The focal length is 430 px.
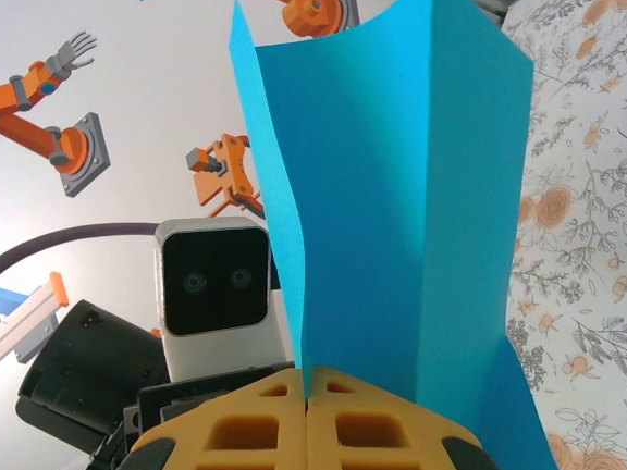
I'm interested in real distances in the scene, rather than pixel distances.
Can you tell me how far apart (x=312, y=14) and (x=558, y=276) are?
19.34 inches

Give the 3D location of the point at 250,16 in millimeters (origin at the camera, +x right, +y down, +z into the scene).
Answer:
(-90, -313, 608)

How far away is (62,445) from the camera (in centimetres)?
53.4

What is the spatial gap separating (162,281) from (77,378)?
0.094 meters

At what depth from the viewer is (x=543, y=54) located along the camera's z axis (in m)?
0.477

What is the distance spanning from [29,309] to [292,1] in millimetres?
547

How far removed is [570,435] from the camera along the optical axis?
0.300 meters

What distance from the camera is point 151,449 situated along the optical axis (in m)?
0.061

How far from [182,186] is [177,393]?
0.489m

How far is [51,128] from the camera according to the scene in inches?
21.64

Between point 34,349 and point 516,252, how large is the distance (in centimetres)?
57.1

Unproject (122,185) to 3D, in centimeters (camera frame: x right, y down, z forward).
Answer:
(-26.3, -6.8, 58.4)

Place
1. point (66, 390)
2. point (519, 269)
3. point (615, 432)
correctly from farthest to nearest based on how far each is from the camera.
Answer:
point (519, 269) > point (615, 432) > point (66, 390)

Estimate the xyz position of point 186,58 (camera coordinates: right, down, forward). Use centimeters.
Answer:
(-17.8, -24.8, 59.5)

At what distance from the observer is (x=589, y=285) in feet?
1.064

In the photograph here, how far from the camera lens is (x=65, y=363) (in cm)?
20.8

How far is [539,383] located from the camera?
34.1cm

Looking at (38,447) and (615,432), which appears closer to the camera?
(615,432)

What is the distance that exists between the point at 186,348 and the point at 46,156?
1.646 ft

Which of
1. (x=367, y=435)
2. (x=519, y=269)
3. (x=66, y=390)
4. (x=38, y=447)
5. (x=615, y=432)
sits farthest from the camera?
(x=38, y=447)

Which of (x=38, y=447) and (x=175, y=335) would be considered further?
(x=38, y=447)

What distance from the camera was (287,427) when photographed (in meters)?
0.067

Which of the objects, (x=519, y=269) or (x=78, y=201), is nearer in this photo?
(x=519, y=269)
